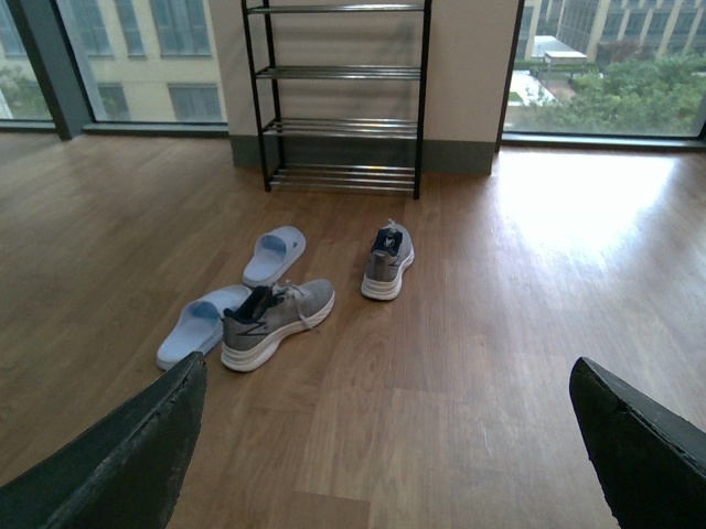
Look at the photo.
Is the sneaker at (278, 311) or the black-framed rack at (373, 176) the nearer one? The closer one is the sneaker.
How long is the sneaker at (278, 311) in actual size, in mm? Best guess, 260 millimetres.
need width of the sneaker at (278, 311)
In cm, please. Around 11.1 centimetres, I'd say.
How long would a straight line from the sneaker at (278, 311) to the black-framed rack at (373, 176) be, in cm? Estimated: 90.3 centimetres.
